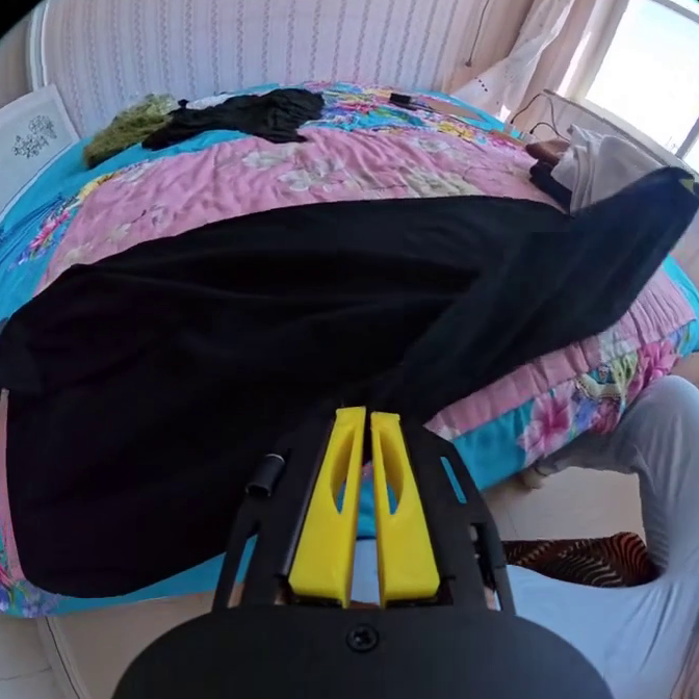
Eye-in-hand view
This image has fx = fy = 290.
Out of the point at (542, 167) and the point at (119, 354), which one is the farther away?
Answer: It would be the point at (542, 167).
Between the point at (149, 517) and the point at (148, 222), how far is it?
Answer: I get 606 mm.
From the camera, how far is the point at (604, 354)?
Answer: Depth: 459 mm.
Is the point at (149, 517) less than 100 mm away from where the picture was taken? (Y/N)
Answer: N
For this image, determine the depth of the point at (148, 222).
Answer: Estimated at 558 mm.
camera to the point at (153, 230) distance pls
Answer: Looks like 538 mm.
